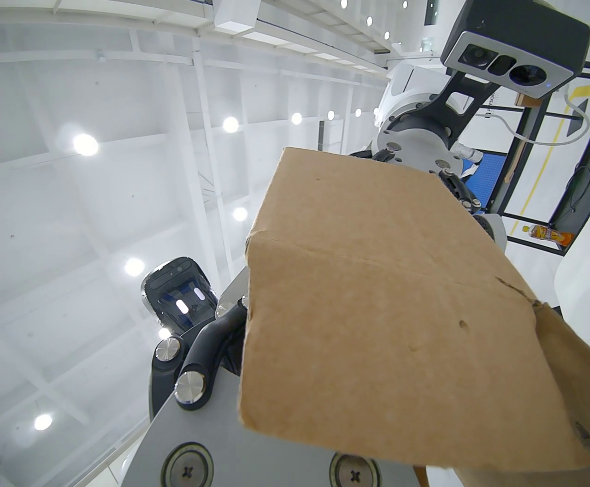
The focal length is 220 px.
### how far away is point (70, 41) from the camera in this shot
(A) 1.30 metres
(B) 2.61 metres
(B)

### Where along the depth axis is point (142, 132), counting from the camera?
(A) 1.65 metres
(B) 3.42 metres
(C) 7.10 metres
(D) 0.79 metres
(B)

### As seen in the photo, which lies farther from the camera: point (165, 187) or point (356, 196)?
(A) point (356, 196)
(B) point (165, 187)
(B)

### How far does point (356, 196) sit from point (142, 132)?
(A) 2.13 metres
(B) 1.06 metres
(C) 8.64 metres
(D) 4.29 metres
(D)

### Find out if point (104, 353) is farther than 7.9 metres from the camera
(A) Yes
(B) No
(B)

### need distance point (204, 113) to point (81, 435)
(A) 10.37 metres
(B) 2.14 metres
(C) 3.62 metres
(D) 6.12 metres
(D)

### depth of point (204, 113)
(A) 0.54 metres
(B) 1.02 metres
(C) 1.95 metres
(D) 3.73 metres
(D)

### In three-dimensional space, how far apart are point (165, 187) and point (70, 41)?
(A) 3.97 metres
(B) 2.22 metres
(B)

